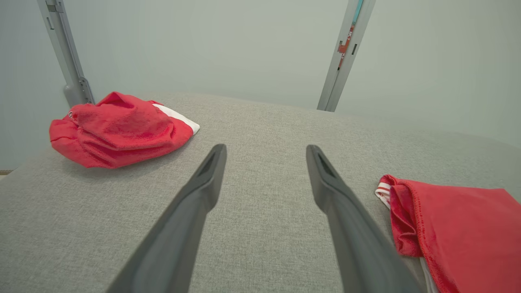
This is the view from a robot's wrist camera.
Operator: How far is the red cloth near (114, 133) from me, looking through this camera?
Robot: 8.2 inches.
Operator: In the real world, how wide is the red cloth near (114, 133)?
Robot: 3.5 inches.
